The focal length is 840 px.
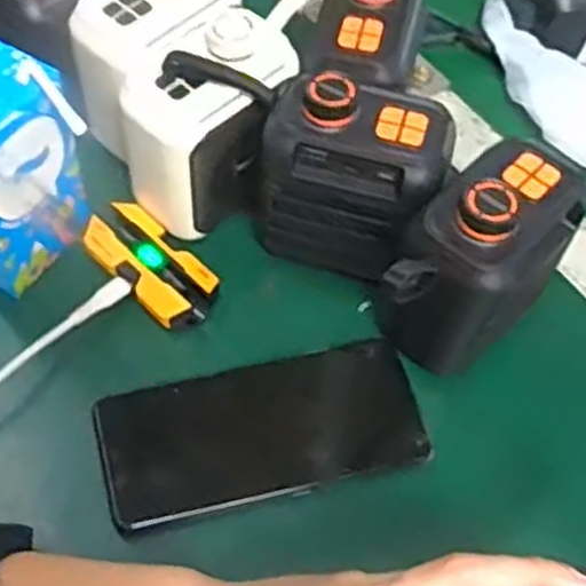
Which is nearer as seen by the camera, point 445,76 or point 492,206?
point 492,206

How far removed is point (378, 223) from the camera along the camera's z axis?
40.6 centimetres

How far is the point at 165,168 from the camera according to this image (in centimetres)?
42.6

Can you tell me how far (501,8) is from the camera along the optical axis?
0.58 meters

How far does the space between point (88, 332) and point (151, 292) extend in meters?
0.04

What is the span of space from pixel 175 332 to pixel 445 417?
145 mm

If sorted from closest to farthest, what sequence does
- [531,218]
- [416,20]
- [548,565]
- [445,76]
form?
[548,565], [531,218], [416,20], [445,76]

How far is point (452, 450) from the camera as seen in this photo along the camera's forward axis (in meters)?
0.40

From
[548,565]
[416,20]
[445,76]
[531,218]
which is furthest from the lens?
[445,76]

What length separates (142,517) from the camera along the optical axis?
1.237 ft

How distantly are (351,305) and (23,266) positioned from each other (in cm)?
17.5

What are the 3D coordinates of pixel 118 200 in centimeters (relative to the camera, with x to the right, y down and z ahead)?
(-9.6, -4.9, 46.9)

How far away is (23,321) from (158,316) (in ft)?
0.27

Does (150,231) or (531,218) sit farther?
(150,231)

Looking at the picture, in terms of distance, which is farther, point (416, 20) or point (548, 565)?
point (416, 20)

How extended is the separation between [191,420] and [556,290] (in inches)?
8.50

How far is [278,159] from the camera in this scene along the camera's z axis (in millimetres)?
408

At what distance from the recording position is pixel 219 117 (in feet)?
1.36

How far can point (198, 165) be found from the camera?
42.2 cm

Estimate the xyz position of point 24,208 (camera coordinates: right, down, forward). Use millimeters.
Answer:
(-133, -40, 420)

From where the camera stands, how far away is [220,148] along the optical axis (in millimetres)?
427

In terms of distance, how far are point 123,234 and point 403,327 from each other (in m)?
0.16

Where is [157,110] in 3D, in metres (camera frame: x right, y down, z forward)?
(-0.064, -0.084, 0.408)
